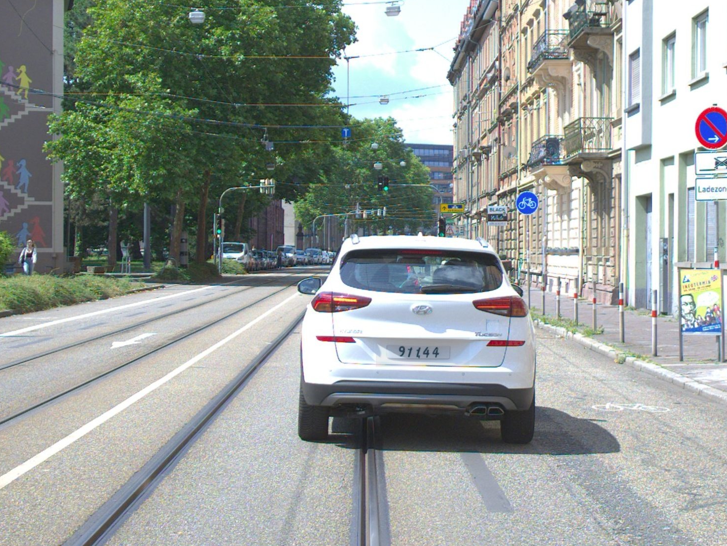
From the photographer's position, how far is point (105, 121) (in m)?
75.3

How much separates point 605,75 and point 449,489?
41184mm

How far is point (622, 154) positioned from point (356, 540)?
37.6 metres

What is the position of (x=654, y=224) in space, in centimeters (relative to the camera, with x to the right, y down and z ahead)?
(722, -118, 4188)

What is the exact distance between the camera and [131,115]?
228ft

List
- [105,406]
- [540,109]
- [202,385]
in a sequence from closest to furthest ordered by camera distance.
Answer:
1. [105,406]
2. [202,385]
3. [540,109]

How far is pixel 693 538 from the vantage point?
9.10m

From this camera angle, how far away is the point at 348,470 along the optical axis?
11814 millimetres

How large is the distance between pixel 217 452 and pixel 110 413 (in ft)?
8.65

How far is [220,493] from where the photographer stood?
1059 cm

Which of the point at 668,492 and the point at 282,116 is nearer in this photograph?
the point at 668,492

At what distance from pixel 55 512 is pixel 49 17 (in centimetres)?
7010

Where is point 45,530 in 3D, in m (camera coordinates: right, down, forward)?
(-1.68, 1.35, 8.97)

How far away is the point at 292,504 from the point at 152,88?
206 ft

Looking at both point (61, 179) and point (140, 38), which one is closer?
point (140, 38)

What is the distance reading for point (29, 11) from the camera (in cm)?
7720

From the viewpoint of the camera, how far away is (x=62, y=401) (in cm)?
1657

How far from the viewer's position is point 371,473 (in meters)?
11.6

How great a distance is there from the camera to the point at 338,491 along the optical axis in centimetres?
1069

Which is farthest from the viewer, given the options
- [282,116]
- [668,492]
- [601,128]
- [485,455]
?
[282,116]

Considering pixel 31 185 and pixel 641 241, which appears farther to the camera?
pixel 31 185

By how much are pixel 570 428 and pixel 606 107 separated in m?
36.8

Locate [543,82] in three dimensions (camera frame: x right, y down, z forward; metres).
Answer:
(7.34, -7.72, 69.26)
